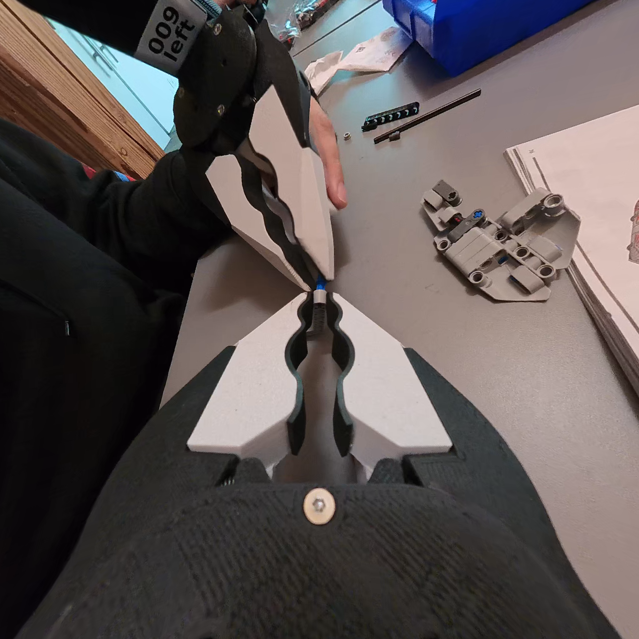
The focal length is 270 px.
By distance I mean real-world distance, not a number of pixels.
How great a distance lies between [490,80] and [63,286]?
15.99 inches

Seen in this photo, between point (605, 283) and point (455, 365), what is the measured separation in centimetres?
7.7

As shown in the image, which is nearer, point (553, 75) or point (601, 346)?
point (601, 346)

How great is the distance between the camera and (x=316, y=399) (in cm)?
16.7

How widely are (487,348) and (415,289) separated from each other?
5.4 centimetres

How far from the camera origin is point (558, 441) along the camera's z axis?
0.370 ft

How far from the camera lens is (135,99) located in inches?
122.15

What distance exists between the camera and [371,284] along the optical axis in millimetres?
191

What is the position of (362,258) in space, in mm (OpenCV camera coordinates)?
(33, -47, 206)

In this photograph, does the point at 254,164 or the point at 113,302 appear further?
the point at 113,302

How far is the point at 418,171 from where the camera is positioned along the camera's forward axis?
0.736ft

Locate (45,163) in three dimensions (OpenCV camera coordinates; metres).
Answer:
(-0.276, -0.157, 0.270)

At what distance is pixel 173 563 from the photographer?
0.140ft

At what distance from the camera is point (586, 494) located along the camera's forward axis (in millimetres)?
102

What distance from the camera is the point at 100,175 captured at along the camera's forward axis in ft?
0.999

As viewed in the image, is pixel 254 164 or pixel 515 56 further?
pixel 515 56

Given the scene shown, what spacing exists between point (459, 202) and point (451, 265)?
0.042 meters

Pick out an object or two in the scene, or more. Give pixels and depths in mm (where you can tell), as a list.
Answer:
- blue pin [320,283]: 146 mm
- grey table [415,345]
- grey partly built assembly [501,242]: 154 mm
- black beam [390,115]: 271 mm
- blue bin [484,31]: 236 mm
- black axle [428,115]: 249 mm
